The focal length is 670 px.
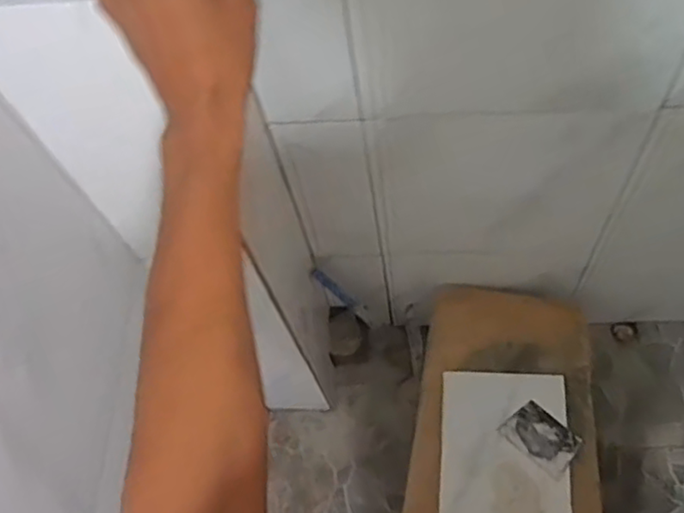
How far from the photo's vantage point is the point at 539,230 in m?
1.163

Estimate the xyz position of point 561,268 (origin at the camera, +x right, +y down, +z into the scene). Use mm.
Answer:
(405, 24, 1216)

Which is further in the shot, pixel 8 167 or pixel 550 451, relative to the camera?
pixel 550 451

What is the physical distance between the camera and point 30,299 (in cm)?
63.6

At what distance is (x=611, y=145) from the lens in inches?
37.87

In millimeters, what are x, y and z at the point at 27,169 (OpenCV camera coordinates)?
(-283, -74, 647)

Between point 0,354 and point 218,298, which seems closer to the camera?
point 218,298

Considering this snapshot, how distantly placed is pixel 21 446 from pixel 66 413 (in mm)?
72

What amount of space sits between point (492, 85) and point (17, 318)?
0.595 m

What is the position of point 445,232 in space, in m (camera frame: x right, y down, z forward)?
(0.183, -0.038, 1.177)

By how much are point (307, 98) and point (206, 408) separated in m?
0.633

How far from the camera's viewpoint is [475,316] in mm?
1281

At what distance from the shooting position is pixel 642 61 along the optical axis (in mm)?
752

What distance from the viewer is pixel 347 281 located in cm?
133.0

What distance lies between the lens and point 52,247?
2.215ft

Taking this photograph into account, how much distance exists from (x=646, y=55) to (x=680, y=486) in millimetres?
997

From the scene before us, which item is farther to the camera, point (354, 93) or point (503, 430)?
point (503, 430)

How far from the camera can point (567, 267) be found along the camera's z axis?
47.69 inches

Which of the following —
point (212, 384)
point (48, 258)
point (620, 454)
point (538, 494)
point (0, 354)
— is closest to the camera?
point (212, 384)

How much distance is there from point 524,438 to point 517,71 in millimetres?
648

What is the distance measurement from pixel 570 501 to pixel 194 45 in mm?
1008

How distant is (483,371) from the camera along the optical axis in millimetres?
1268

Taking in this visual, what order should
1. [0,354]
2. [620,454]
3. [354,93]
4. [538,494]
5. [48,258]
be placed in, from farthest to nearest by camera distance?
1. [620,454]
2. [538,494]
3. [354,93]
4. [48,258]
5. [0,354]
